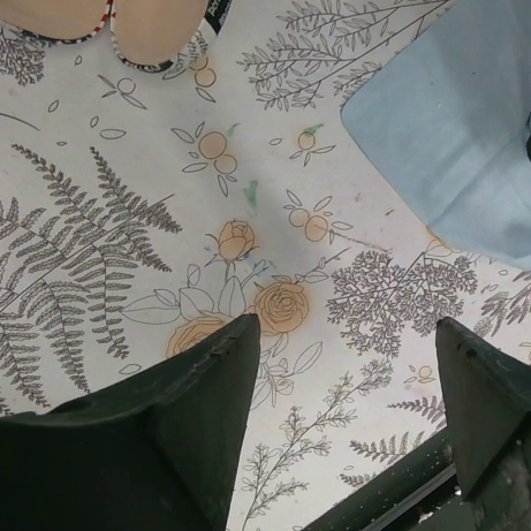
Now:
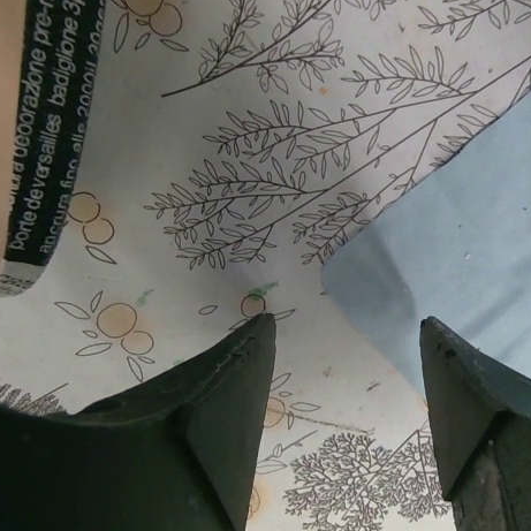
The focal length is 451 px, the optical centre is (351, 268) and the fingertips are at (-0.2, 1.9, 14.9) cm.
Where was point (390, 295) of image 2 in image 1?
[388, 134]
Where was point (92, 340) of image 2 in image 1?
[194, 160]
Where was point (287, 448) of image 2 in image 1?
[329, 261]
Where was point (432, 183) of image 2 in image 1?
[410, 51]
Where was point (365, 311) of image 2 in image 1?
[374, 146]
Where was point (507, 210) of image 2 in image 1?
[462, 73]
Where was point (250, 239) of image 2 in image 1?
[305, 90]
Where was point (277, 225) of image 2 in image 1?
[323, 81]
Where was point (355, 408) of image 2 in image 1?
[377, 229]
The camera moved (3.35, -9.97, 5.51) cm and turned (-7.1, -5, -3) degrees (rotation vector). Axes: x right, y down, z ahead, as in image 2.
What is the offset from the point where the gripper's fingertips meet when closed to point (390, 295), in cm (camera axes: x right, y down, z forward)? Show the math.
In image 1: (388, 134)
Lens distortion: small
Corrected for the turn = (388, 134) rotated by (7.1, 5, 3) degrees = (440, 72)
Shift in y = 72 - 295 = -223 px
Pixels from centre = 72 - 268 = -196 px
Depth = (focal length * move down - pixels from centre * move ahead) / shift = (451 * (-9.97) - (-196) * 5.51) / (-223) = (-4496.47 - (-1079.96)) / (-223) = -3416.51 / (-223) = 15.3 cm
Right of the camera = (x - centre x) * depth / focal length = (390 - 351) * 15.3 / 451 = 1.3 cm
Down from the camera = (y - centre y) * depth / focal length = (295 - 268) * 15.3 / 451 = 0.9 cm
Offset = (right, down, depth) - fingertips = (1.3, 0.9, 15.3) - (-0.2, 1.9, 14.9) = (1.5, -1.0, 0.4) cm
Would closing now pinch that exact spot? maybe
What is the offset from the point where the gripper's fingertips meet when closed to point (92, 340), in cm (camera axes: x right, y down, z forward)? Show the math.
In image 1: (194, 160)
Lens distortion: small
Corrected for the turn = (194, 160) rotated by (7.1, 5, 3) degrees = (239, 95)
Shift in y = 95 - 340 = -245 px
Pixels from centre = 95 - 268 = -173 px
Depth = (focal length * move down - pixels from centre * move ahead) / shift = (451 * (-9.97) - (-173) * 5.51) / (-245) = (-4496.47 - (-953.23)) / (-245) = -3543.24 / (-245) = 14.5 cm
Right of the camera = (x - centre x) * depth / focal length = (92 - 351) * 14.5 / 451 = -8.3 cm
Down from the camera = (y - centre y) * depth / focal length = (340 - 268) * 14.5 / 451 = 2.3 cm
Offset = (right, down, depth) - fingertips = (-8.3, 2.3, 14.5) - (-0.2, 1.9, 14.9) = (-8.1, 0.4, -0.4) cm
Would closing now pinch that exact spot? no
